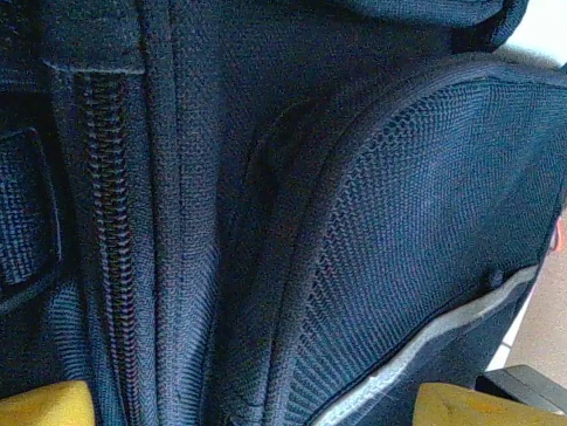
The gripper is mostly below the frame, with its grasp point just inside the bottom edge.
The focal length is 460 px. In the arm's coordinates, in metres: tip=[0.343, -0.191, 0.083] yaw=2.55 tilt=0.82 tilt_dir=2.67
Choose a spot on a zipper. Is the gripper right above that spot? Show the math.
Zipper: at (102, 90)
Where the gripper would land: (200, 372)
Offset right in the picture ≈ -0.017 m
Offset up in the picture ≈ 0.061 m
Picture right, in the arm's axes = (cos(yaw), sin(yaw)) = (cos(2.55), sin(2.55)) = (-0.830, 0.558)
Picture up, in the arm's axes = (-sin(yaw), cos(yaw)) = (-0.558, -0.830)
Move = offset right × picture right + offset up × picture up = -0.017 × (-0.830, 0.558) + 0.061 × (-0.558, -0.830) = (-0.020, -0.060) m
Goal = tip + move = (0.343, -0.191) + (-0.020, -0.060) = (0.323, -0.251) m
Length of the move = √((-0.020)² + (-0.060)²) = 0.063 m
Lined up (within 0.02 m)? 0.063 ≥ 0.02, so no
